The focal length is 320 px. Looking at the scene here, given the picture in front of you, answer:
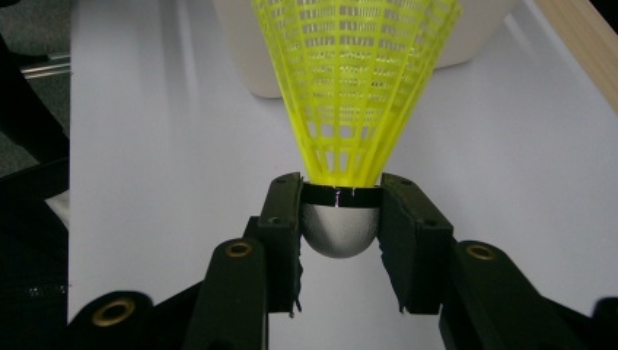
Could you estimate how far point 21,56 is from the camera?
3.629 feet

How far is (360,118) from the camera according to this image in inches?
2.95

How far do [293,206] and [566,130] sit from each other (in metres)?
0.335

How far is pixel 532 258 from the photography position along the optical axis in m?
0.251

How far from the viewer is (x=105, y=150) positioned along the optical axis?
28.0 cm

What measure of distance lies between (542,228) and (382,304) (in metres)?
0.151

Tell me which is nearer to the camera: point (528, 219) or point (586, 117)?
point (528, 219)

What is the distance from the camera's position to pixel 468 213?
26.5cm

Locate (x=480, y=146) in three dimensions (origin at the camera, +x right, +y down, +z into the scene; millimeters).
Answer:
(158, -26, 290)

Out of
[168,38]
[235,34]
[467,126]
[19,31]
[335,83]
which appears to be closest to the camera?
[335,83]

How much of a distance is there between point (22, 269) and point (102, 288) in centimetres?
9.8

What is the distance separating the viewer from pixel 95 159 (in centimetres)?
27.7

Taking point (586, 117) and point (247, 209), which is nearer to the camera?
point (247, 209)

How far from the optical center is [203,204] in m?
0.263

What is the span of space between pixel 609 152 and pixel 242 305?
37.8 centimetres

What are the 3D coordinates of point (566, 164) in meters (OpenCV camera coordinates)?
(0.234, -0.010, 0.285)

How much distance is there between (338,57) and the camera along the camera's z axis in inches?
2.81

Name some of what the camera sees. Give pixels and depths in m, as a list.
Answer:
- shuttlecock (350, 88): 0.074 m
